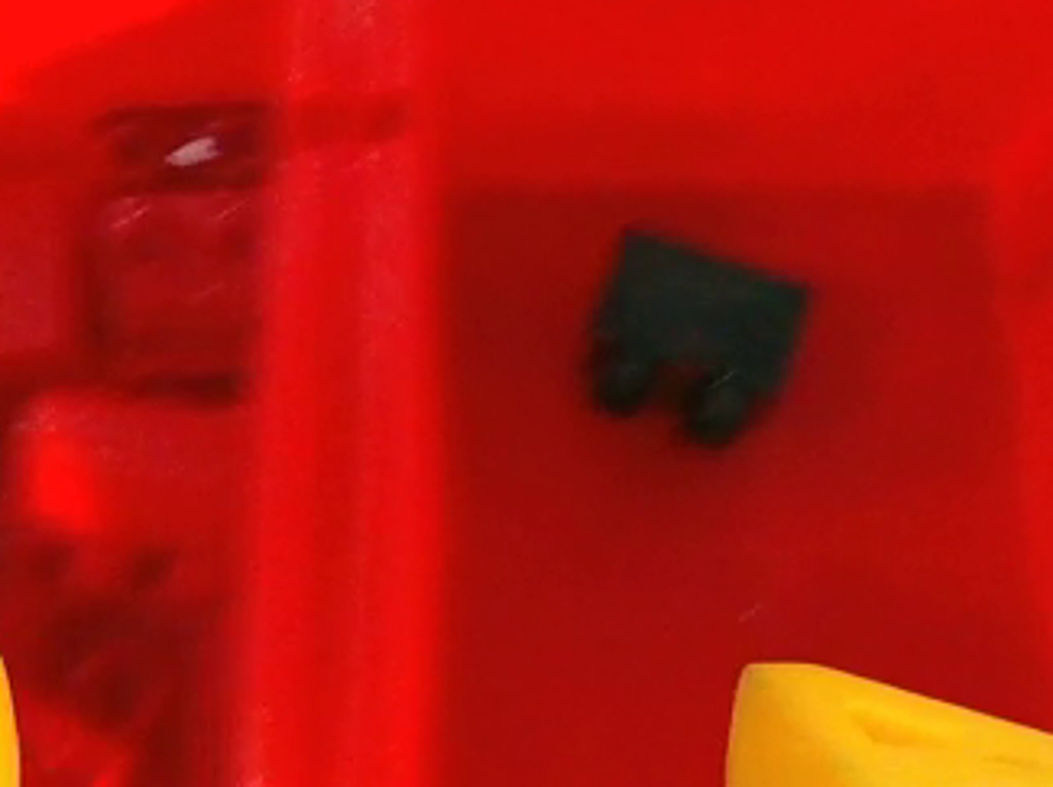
If the image were rotated 180 degrees, which side of the small black brick at (691, 331) would the red legos be on, left or right?
(a) right
(b) left
Answer:
a
Tap the red legos on its side farthest from the small black brick at (691, 331). Does it scoot left or right as the camera sees it?
(a) right
(b) left
Answer:
a
